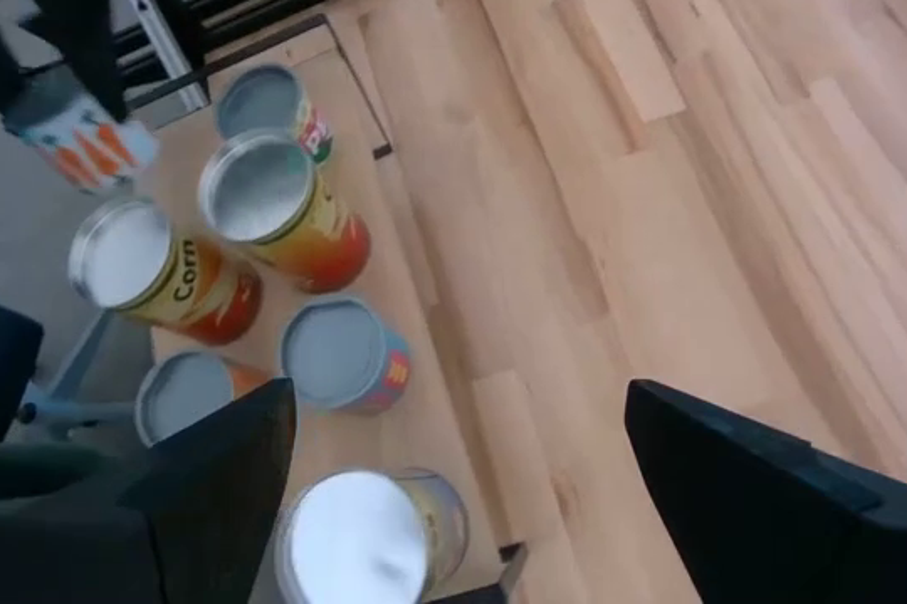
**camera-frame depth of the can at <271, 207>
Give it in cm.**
28.9 centimeters.

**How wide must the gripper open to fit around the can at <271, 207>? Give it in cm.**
5.5 centimeters.

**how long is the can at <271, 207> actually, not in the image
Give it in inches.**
4.4 inches.

